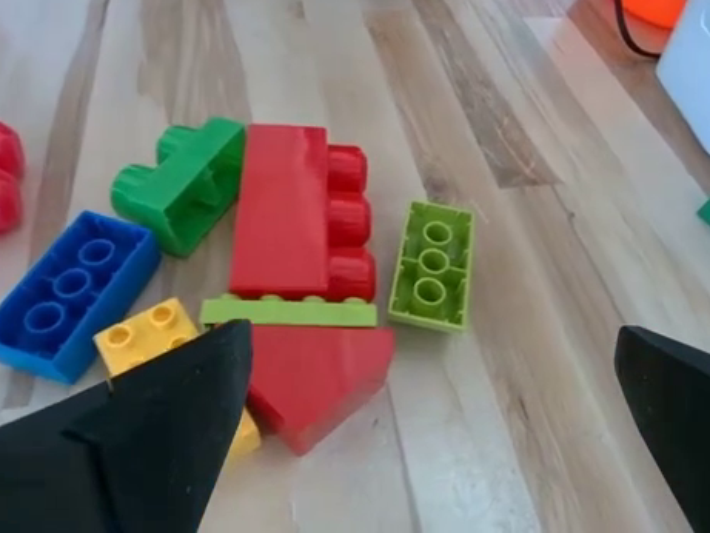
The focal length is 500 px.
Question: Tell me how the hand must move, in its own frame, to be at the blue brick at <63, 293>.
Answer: Left 13.7 cm, down 2.5 cm, forward 7.9 cm

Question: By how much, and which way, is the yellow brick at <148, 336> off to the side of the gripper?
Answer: Left 10.0 cm

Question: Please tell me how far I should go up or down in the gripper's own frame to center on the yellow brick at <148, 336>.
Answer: Down 3.6 cm

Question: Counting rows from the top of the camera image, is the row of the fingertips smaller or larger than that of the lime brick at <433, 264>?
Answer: Larger

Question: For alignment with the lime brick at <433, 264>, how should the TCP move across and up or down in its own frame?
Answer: Right 0.9 cm, down 2.6 cm

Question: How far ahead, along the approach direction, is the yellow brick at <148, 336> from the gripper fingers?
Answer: 6.6 cm

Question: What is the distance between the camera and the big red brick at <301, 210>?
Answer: 21.6 cm

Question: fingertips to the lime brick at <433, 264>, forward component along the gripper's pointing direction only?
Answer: 11.4 cm

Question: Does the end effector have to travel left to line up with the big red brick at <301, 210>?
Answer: Yes

